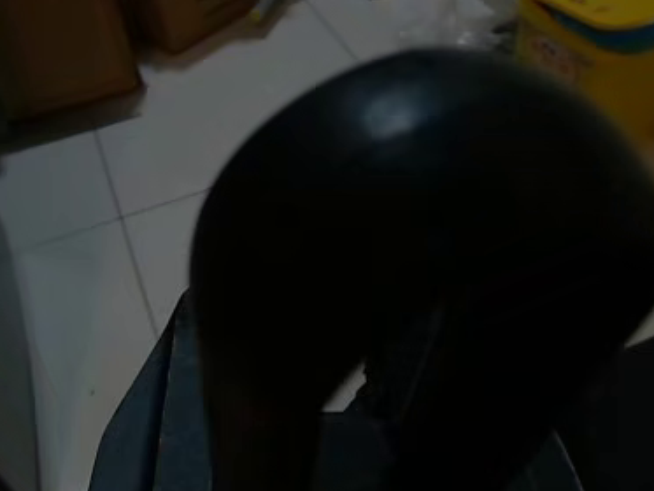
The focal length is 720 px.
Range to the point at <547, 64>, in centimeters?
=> ~116.4 cm.
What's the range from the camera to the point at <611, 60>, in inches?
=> ~42.1 in.
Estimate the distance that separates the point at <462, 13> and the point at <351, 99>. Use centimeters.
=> ~144.9 cm.
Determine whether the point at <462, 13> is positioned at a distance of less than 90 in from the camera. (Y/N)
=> Y.
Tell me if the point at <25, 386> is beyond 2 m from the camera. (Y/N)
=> N.
